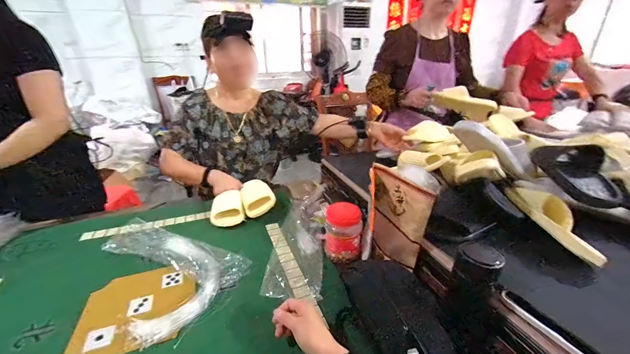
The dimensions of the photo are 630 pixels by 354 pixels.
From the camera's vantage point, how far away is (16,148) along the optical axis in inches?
31.03

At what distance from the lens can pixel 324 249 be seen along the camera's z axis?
0.716m

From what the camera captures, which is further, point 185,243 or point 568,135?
point 568,135

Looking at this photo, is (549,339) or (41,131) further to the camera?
(41,131)

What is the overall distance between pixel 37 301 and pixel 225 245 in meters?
0.393

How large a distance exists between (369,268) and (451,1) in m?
0.981

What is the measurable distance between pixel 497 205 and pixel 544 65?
4.194 ft

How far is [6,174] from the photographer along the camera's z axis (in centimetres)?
80.3

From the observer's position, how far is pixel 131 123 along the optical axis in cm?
235.2

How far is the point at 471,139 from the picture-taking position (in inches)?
24.97

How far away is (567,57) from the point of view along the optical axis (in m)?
1.313

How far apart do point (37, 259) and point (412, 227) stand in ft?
3.078

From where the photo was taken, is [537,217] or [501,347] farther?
[537,217]

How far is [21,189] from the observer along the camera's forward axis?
835 millimetres

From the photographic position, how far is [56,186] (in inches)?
36.06

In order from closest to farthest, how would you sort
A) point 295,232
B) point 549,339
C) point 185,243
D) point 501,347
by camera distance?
point 549,339 < point 501,347 < point 185,243 < point 295,232

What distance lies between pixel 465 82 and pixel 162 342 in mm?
1486

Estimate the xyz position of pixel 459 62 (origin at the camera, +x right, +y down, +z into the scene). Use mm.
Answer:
(666, -525, 1236)

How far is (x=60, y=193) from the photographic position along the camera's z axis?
0.928 metres

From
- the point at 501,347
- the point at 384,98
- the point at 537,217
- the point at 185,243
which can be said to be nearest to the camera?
the point at 501,347

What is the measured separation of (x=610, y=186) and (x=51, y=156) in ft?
5.011

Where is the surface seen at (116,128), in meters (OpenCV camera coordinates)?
(-1.697, -0.413, 2.297)

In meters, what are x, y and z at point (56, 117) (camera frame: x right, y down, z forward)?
(-0.830, -0.190, 0.863)
